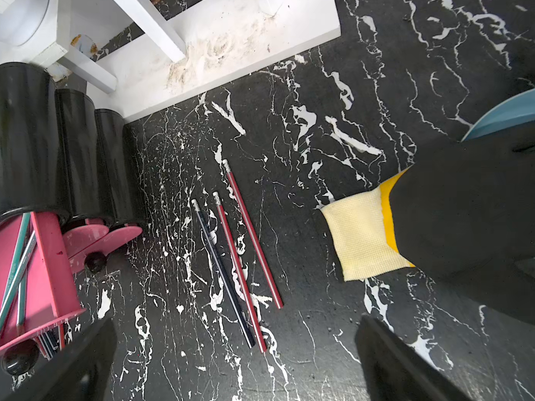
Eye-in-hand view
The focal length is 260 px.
How far laterally do the gripper fingers have to travel to be aligned with the black glove @ (498, 211)? [cm] -> Right by 20.9 centimeters
Am I to the right of the single dark blue pencil @ (223, 274), meaning I should slide left? True or false? -> True
Estimate the distance from the camera to the single dark blue pencil @ (223, 274). [cm] -> 32.9 centimeters
Question for the scene: gripper goes 20 centimeters ahead in its facing direction — is the black glove @ (498, 211) still beyond it? True or false? -> False
